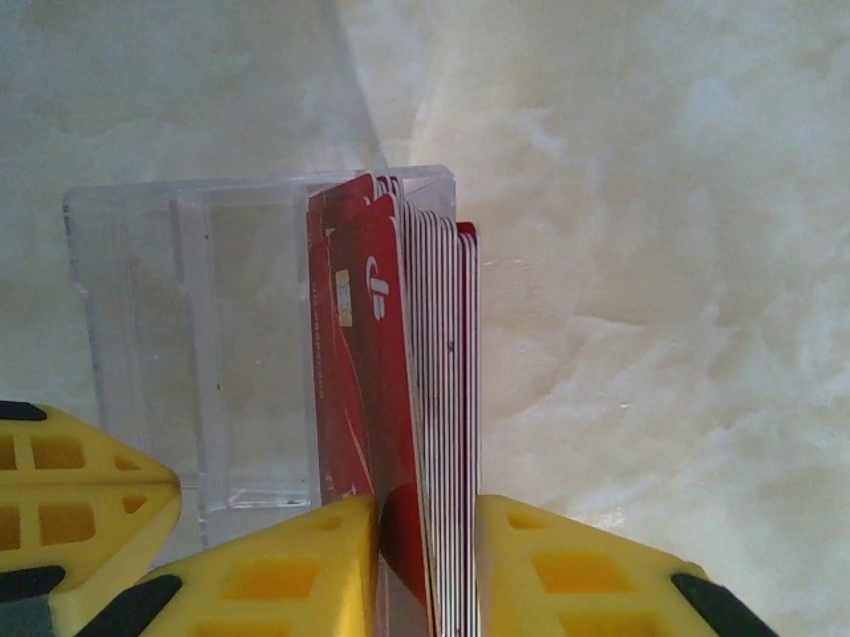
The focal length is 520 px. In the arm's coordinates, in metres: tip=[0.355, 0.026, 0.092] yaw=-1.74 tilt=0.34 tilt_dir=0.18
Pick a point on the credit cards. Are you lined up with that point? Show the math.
Credit cards: pixel (400, 373)
Going straight down, the gripper lands at: (428, 521)
Error right in the image ≈ -0.005 m
Error up in the image ≈ 0.028 m
Image right, in the arm's axes = (cos(yaw), sin(yaw)) = (cos(-1.74), sin(-1.74)) = (-0.168, -0.986)
Image up, in the arm's axes = (-sin(yaw), cos(yaw)) = (0.986, -0.168)
Move = error right * image right + error up * image up = -0.005 * (-0.168, -0.986) + 0.028 * (0.986, -0.168) = (0.028, 0.000) m
Target = tip + move = (0.355, 0.026) + (0.028, 0.000) = (0.383, 0.026) m
Distance to move = sqrt(0.028^2 + 0.000^2) = 0.028 m
Lined up (within 0.02 m)? 0.028 >= 0.02, so no
